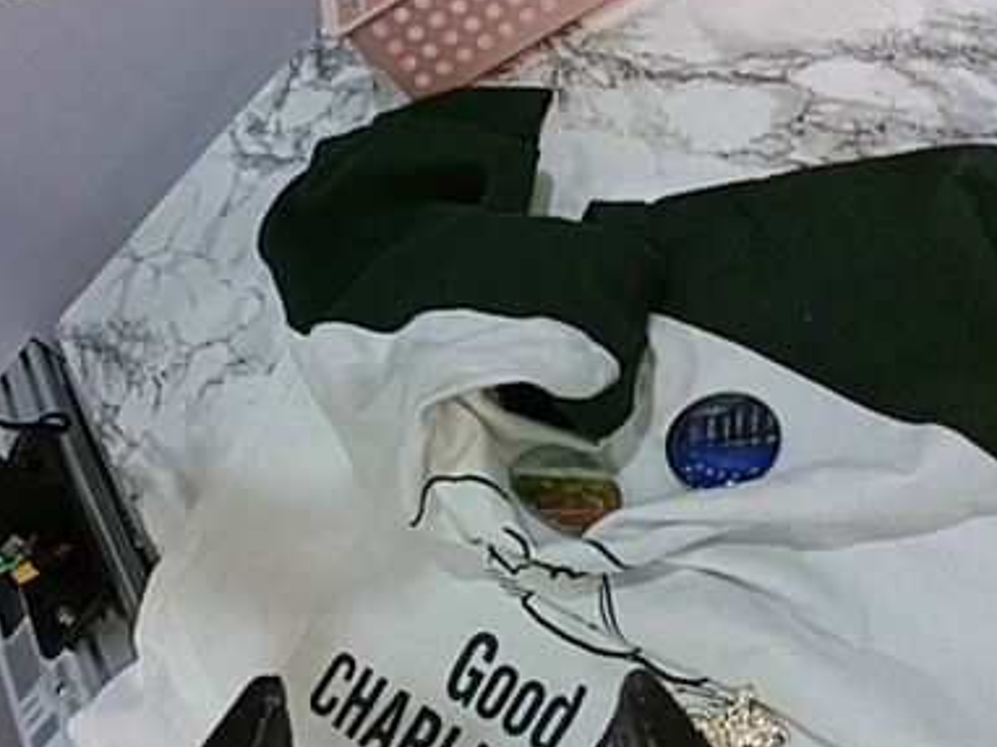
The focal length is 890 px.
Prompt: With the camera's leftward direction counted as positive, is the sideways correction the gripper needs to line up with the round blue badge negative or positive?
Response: Negative

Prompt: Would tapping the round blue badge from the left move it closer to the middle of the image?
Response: No

